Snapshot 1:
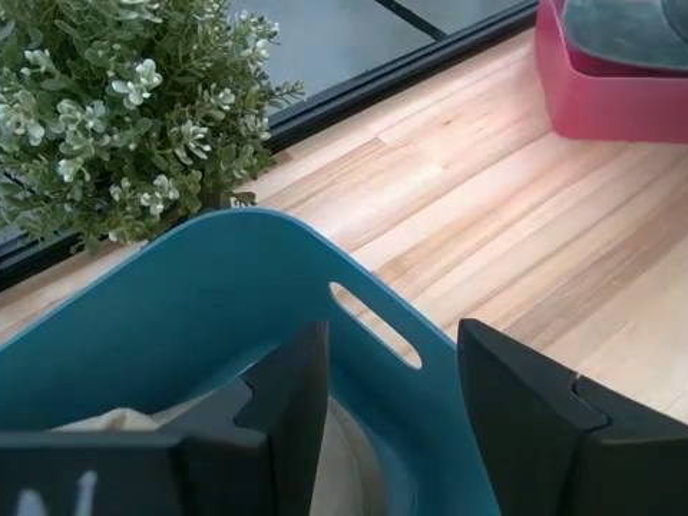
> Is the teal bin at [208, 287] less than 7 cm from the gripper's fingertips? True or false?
false
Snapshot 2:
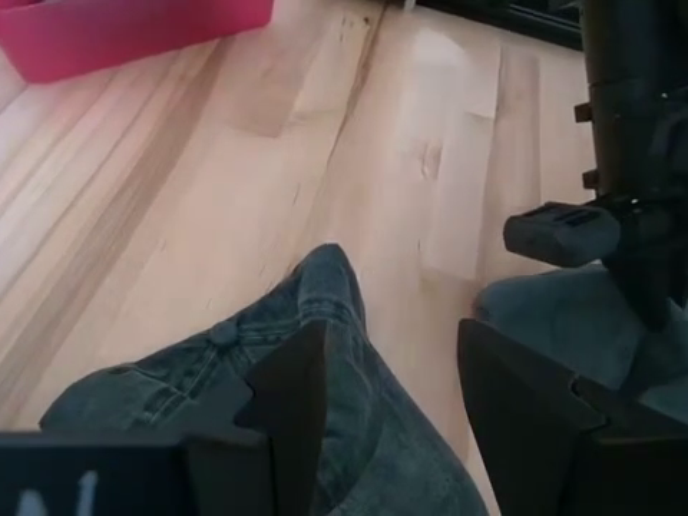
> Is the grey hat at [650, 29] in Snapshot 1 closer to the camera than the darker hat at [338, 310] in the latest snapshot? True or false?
false
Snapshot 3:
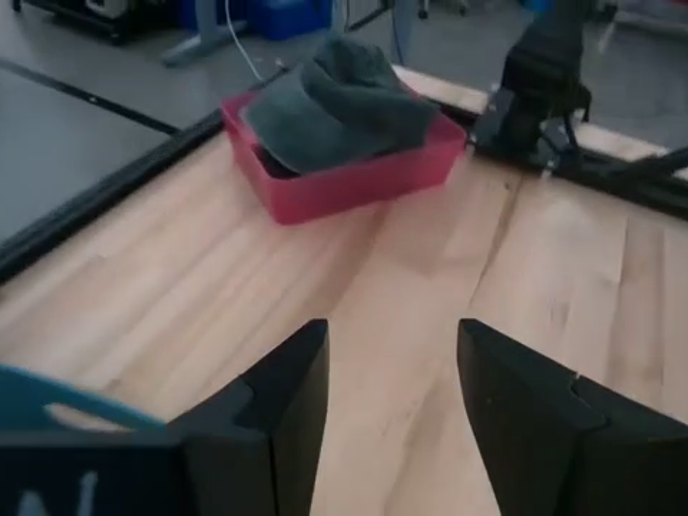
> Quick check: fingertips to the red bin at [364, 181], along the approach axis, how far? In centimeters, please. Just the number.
43.0
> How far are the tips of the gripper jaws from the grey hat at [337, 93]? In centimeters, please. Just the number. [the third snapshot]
43.8
